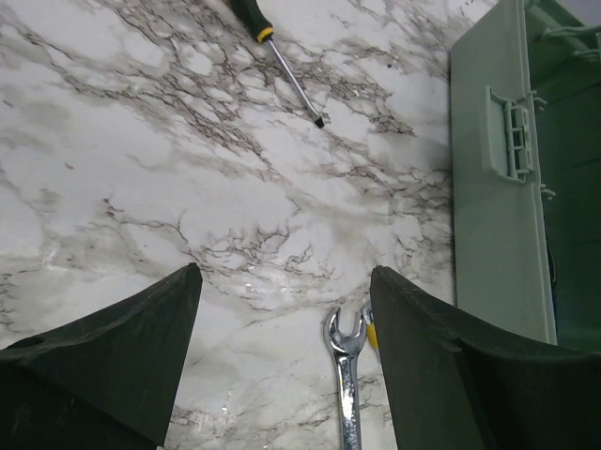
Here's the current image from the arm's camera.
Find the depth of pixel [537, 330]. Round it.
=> 0.32 metres
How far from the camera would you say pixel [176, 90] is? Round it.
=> 0.30 metres
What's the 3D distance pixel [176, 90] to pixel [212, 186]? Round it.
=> 0.09 metres
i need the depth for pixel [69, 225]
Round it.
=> 0.25 metres
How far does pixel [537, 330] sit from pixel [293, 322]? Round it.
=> 0.21 metres
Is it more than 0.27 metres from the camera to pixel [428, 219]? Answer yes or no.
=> yes
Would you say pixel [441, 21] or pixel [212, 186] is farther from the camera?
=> pixel [441, 21]
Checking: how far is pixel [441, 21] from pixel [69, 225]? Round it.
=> 0.53 metres
